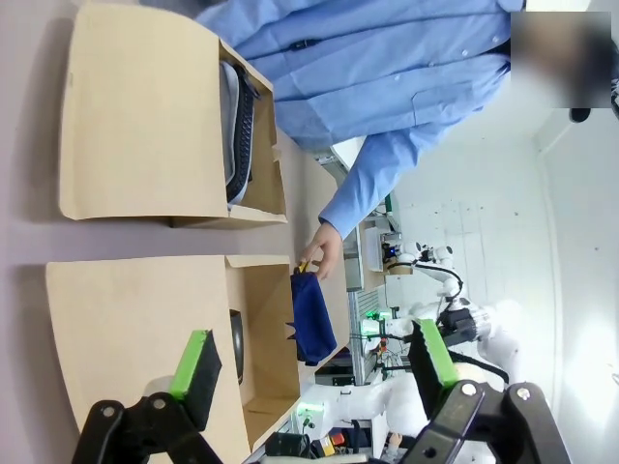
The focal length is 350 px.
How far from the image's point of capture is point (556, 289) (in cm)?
282.2

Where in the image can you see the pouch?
[311,313]

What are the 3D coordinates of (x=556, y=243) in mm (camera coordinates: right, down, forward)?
(2411, 58, 2833)

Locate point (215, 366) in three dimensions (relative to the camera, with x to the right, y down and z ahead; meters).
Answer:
(-0.037, 0.051, 0.128)

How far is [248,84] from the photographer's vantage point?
491 millimetres

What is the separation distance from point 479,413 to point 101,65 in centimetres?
36.3

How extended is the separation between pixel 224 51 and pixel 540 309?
352.7cm

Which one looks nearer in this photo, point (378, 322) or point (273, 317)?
point (273, 317)

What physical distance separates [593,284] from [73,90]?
334.6 centimetres

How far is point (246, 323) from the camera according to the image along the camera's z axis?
0.570 m

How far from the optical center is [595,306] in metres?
2.224

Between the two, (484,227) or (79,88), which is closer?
(79,88)

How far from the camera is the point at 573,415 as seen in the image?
7.634 feet

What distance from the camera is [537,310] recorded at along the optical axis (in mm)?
2867

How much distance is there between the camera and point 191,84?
349 millimetres

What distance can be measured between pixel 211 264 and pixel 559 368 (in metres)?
3.746

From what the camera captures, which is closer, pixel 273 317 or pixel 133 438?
pixel 133 438

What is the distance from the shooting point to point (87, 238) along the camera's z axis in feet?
0.952
